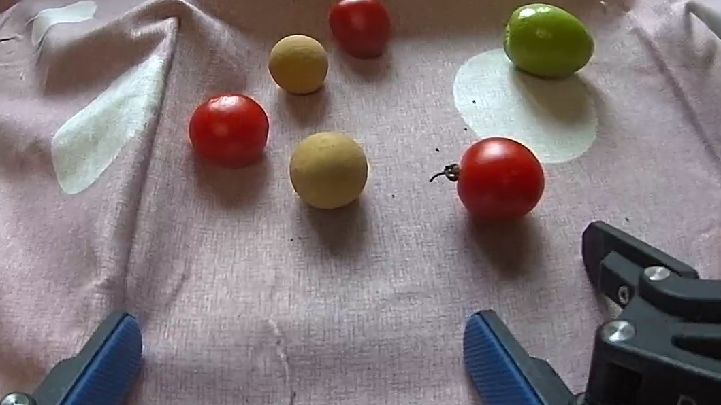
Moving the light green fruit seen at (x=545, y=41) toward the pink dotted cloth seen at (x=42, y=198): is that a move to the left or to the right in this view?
left
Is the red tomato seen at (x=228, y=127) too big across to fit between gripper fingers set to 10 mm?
yep
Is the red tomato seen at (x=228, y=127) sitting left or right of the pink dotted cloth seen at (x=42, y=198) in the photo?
right
